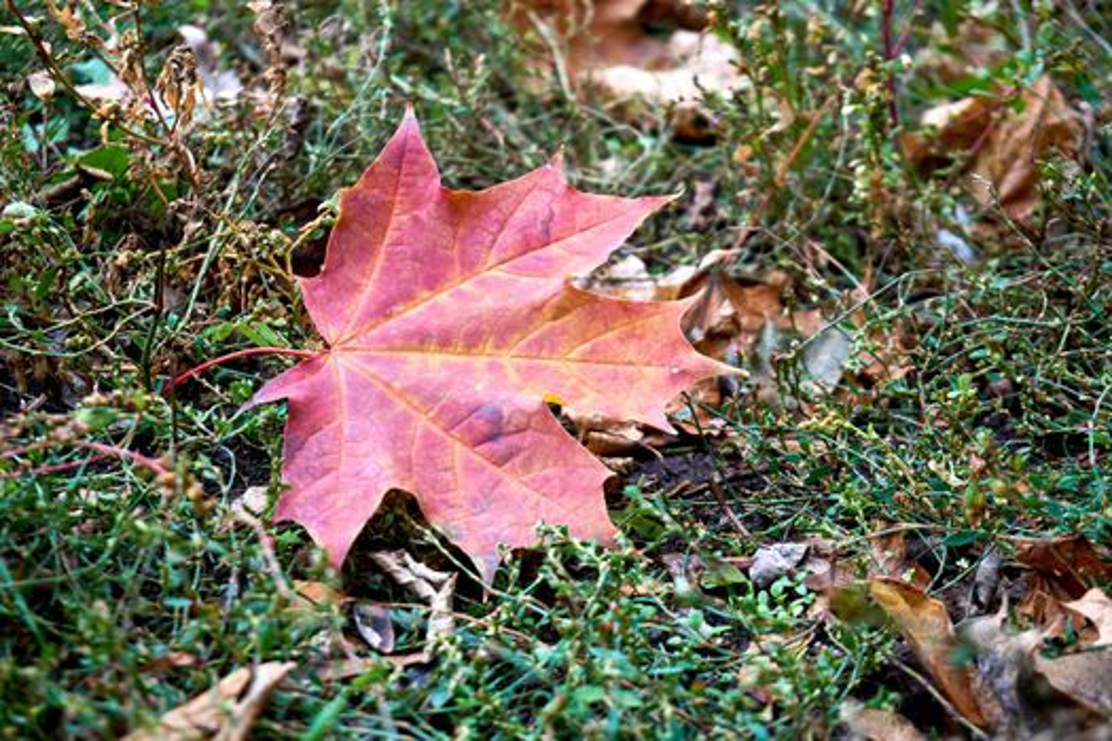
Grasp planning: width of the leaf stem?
The leaf stem is roughly 0.2 centimetres across.
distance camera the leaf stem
The camera is separated from the leaf stem by 53.5 centimetres.
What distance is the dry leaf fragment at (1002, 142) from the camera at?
The depth of the dry leaf fragment at (1002, 142) is 69.5 centimetres.
